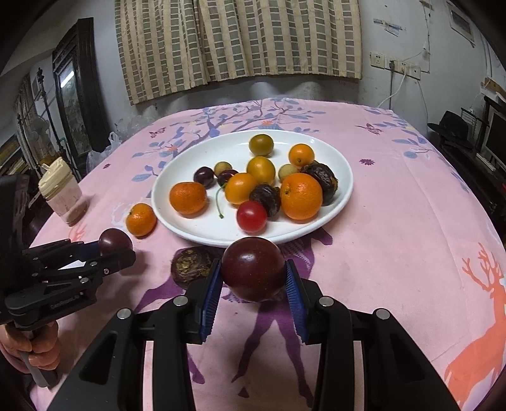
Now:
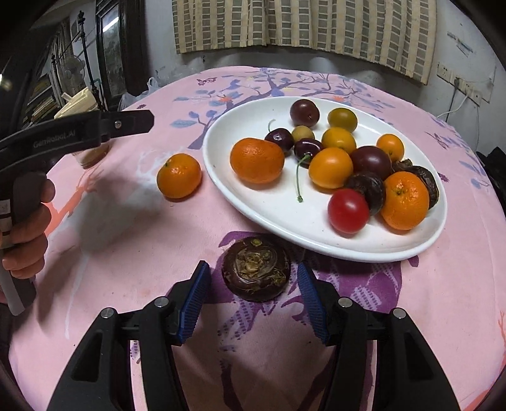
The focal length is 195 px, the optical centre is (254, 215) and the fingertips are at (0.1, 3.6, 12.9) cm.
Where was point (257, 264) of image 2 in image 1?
[189, 264]
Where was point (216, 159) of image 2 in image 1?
[161, 203]
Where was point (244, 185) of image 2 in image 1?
[183, 216]
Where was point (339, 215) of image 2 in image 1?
[243, 221]
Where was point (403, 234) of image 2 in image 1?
[305, 221]
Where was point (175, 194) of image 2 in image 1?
[139, 233]
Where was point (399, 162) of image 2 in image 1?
[307, 165]
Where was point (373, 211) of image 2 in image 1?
[272, 211]
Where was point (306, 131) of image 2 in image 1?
[224, 164]
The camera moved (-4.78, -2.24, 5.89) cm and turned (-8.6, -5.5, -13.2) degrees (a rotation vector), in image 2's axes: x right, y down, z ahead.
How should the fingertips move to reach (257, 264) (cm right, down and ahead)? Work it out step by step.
Same point in image 1: (189, 264)
Lens distortion: too large to triangulate
Depth ≈ 10.7 cm
Right of the camera = (x − centre x) × depth ÷ focal length = (257 − 254) × 10.7 ÷ 195 = 0.2 cm
Down from the camera = (y − centre y) × depth ÷ focal length = (264 − 215) × 10.7 ÷ 195 = 2.7 cm
From the fingertips = (right, down, depth) − fingertips = (0.2, 2.7, 10.7) − (0.1, 3.6, 12.9) = (0.1, -0.9, -2.2) cm
Would closing now pinch that exact spot? maybe
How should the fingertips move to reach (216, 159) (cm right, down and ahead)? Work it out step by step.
Same point in image 1: (161, 203)
Lens distortion: too large to triangulate
Depth ≈ 15.6 cm
Right of the camera = (x − centre x) × depth ÷ focal length = (216 − 254) × 15.6 ÷ 195 = -3.0 cm
Down from the camera = (y − centre y) × depth ÷ focal length = (159 − 215) × 15.6 ÷ 195 = -4.5 cm
From the fingertips = (right, down, depth) − fingertips = (-3.0, -4.5, 15.6) − (0.1, 3.6, 12.9) = (-3.1, -8.1, 2.7) cm
Would closing now pinch that exact spot? no
